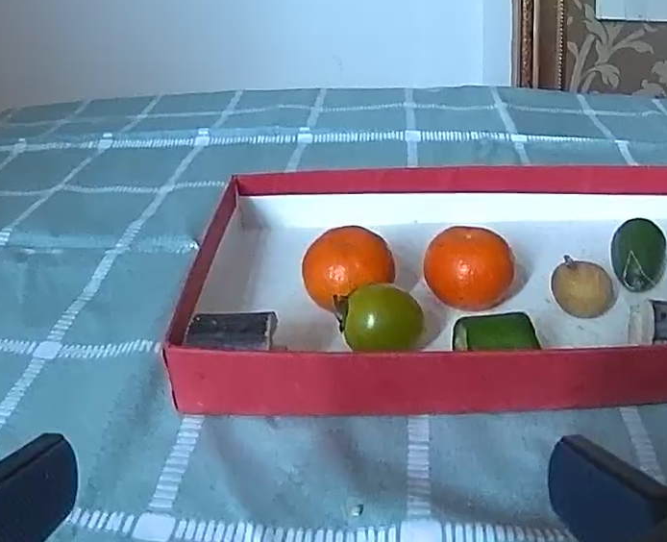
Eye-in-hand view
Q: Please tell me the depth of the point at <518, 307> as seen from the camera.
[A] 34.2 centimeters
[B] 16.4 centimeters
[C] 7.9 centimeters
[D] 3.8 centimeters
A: A
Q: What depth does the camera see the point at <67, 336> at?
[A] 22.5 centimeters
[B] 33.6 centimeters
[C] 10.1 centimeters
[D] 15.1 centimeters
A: B
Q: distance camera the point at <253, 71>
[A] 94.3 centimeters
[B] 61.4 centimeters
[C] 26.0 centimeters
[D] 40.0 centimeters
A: A
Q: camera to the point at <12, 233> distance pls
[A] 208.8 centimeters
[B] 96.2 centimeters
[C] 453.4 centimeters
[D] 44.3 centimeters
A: D
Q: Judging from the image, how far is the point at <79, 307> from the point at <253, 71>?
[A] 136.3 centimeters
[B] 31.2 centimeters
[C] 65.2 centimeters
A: C
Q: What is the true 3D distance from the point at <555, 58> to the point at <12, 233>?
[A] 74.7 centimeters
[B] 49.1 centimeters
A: A
